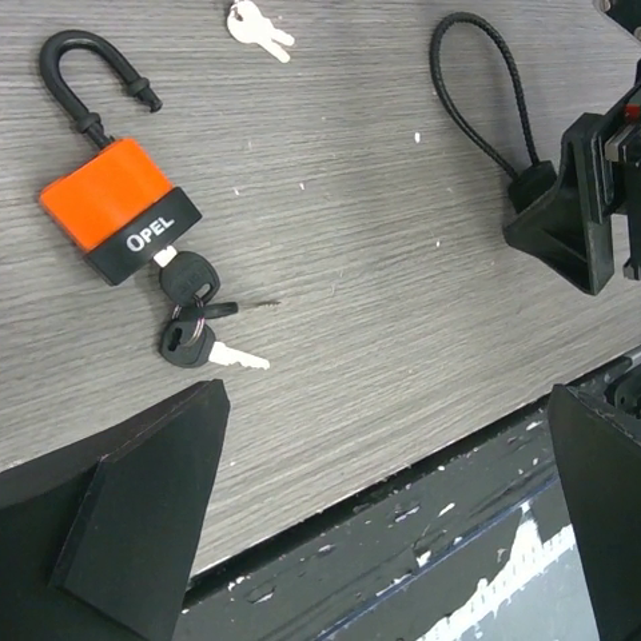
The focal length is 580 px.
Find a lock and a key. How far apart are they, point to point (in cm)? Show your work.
Lock: at (115, 203), depth ≈ 21.9 cm
Key: at (190, 274), depth ≈ 24.2 cm
Gap in the image plane ≈ 3.2 cm
Depth gap = 24.2 - 21.9 = 2.3 cm
Total distance = √(gap in the image plane² + depth gap²) = √(3.2² + 2.3²) = 3.9 cm
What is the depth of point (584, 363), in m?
0.453
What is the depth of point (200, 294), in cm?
25.1
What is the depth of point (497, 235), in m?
0.379
